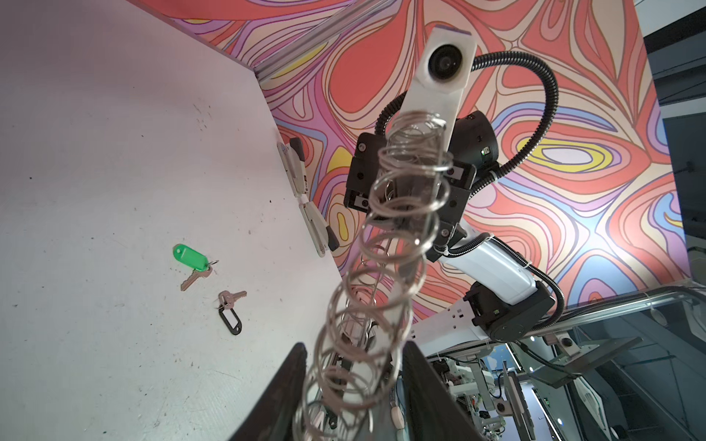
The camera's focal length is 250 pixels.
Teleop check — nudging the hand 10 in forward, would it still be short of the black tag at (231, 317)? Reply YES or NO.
NO

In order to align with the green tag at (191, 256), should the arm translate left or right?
left

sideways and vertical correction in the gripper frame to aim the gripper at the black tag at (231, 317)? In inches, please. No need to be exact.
left: 7 / down: 8

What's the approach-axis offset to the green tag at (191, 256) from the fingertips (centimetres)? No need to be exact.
22

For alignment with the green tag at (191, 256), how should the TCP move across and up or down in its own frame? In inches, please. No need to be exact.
left: 9 / down: 4

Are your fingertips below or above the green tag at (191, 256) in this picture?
below

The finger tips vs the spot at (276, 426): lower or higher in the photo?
higher

